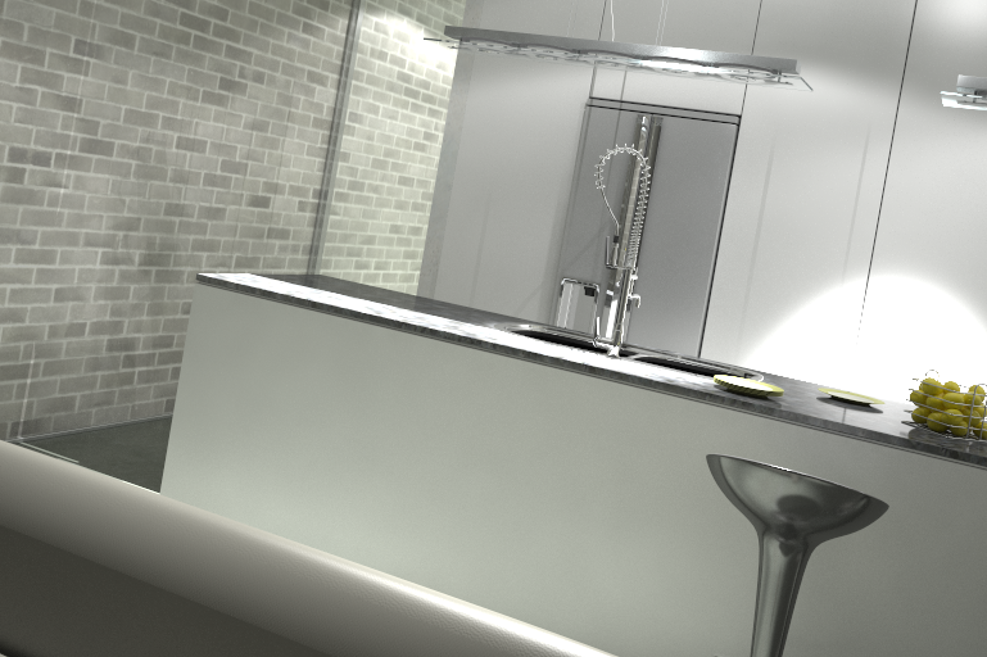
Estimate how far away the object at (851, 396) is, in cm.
385.2
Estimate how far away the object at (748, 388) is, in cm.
360.9
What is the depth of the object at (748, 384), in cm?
360.9
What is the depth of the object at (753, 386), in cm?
360.9
